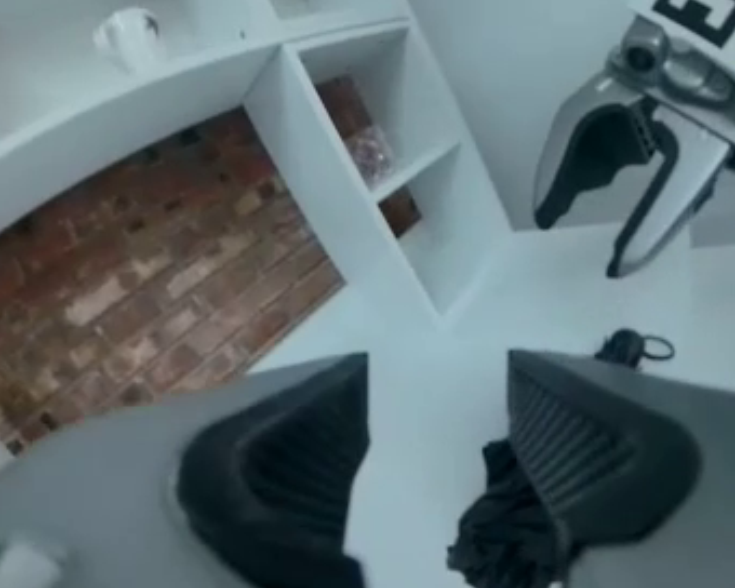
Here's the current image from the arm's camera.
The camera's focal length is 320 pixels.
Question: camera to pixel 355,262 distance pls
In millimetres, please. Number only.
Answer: 620

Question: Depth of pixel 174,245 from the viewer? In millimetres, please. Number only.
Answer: 598

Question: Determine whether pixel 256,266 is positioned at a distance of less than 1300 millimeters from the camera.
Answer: Yes

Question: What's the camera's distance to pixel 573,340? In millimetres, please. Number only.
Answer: 387

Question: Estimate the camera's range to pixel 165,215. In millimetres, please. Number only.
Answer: 580

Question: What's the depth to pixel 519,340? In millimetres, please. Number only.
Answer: 448

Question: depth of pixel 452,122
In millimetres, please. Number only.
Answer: 558

